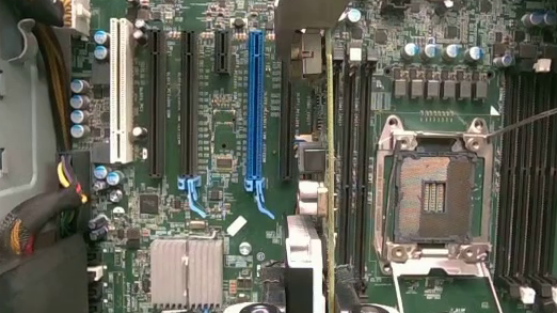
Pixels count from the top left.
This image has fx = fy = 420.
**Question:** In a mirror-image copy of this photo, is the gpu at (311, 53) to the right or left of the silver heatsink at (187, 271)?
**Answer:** Left.

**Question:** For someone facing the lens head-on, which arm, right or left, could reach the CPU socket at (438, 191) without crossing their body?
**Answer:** Left.

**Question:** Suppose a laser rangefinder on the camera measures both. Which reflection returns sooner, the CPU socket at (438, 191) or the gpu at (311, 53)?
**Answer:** The gpu.

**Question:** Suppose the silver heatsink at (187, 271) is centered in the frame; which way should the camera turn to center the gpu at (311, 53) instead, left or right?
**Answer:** Right.

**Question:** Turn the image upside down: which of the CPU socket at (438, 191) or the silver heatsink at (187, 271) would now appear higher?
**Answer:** The silver heatsink.

